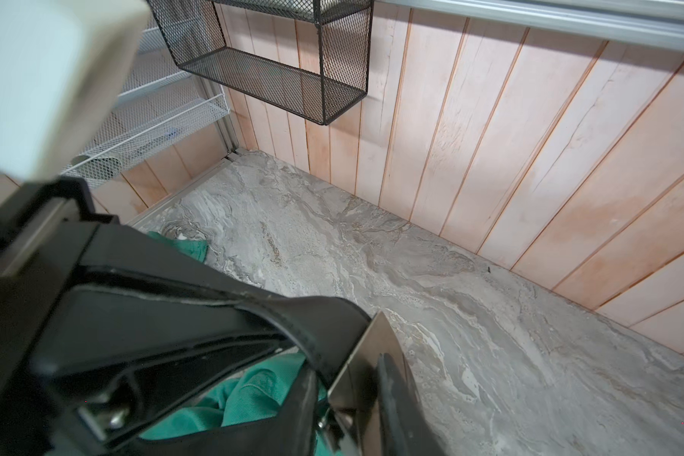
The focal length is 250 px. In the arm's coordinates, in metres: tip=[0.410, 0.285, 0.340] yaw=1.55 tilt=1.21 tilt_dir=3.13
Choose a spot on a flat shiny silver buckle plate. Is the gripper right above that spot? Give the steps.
Flat shiny silver buckle plate: at (365, 365)
Going straight down, the gripper lands at: (352, 370)
Gap right in the image ≈ 0.005 m
Gap up in the image ≈ 0.000 m
Image right, in the arm's axes = (cos(yaw), sin(yaw)) = (cos(1.55), sin(1.55)) = (0.021, 1.000)
Image up, in the arm's axes = (-sin(yaw), cos(yaw)) = (-1.000, 0.021)
Move = gap right * image right + gap up * image up = 0.005 * (0.021, 1.000) + 0.000 * (-1.000, 0.021) = (0.000, 0.005) m
Target = tip + move = (0.410, 0.285) + (0.000, 0.005) = (0.410, 0.290) m
Length of the move = sqrt(0.000^2 + 0.005^2) = 0.005 m
Lined up (within 0.02 m)? 0.005 < 0.02, so yes
